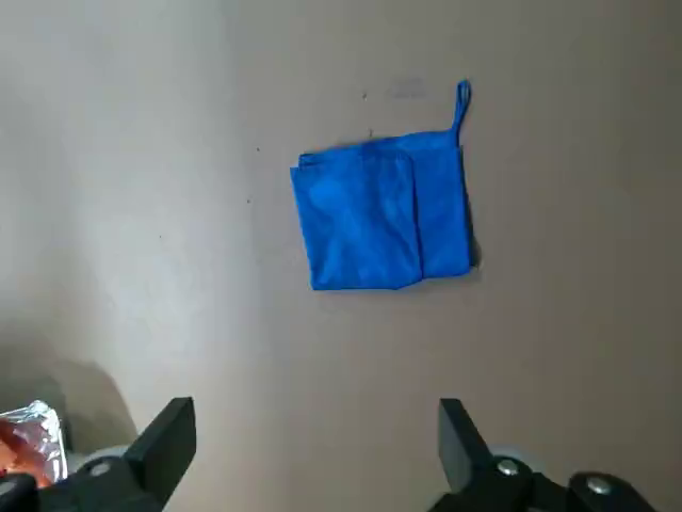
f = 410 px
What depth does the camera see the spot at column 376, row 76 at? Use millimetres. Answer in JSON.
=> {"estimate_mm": 395}
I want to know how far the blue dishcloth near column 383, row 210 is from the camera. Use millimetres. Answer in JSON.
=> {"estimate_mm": 417}
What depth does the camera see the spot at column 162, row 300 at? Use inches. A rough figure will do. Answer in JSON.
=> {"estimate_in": 19}
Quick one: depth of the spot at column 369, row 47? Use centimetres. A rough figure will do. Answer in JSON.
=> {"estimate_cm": 39}
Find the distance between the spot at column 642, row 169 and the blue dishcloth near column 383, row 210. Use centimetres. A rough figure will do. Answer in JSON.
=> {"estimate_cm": 24}
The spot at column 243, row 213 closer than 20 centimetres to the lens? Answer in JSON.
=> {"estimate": false}
